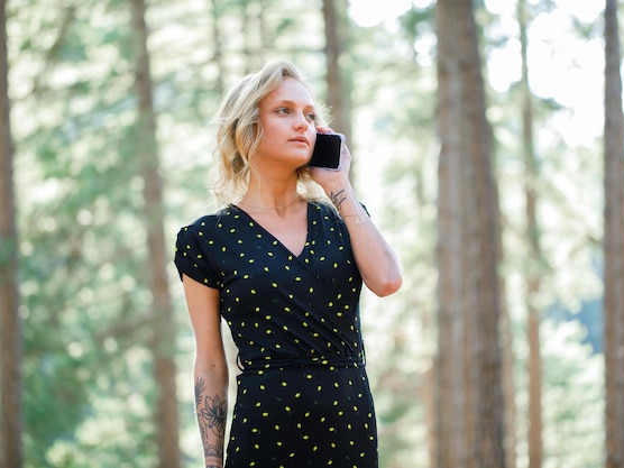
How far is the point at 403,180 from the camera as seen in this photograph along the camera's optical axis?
16965 millimetres

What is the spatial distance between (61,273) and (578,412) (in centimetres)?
1510

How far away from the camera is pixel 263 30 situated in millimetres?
14292

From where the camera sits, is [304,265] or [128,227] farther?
[128,227]

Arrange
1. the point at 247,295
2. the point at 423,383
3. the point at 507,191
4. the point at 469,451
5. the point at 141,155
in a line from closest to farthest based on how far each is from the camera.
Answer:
the point at 247,295, the point at 469,451, the point at 141,155, the point at 507,191, the point at 423,383

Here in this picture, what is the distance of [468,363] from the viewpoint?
28.8 feet

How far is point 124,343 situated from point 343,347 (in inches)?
482

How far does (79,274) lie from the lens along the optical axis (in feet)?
49.9

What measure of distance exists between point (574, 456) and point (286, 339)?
22.4 metres

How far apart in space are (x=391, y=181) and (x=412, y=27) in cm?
573

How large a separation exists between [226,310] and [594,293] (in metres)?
16.0

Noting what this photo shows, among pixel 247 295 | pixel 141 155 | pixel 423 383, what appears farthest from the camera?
pixel 423 383

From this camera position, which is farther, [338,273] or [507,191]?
[507,191]

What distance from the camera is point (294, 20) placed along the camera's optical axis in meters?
13.2

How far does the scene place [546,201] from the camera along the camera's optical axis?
15.9 m

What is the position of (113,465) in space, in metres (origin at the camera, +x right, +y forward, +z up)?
(-3.25, 14.36, -3.80)

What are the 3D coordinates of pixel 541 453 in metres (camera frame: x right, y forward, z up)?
(4.63, 17.70, -4.44)

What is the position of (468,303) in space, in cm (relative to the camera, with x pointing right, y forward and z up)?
(152, 854, -68)

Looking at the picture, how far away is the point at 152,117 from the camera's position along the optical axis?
13.4 metres

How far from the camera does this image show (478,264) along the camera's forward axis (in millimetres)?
8362

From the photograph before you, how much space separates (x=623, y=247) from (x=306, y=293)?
957 cm

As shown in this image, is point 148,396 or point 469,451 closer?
point 469,451

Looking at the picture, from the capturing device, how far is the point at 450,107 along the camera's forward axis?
35.0 feet
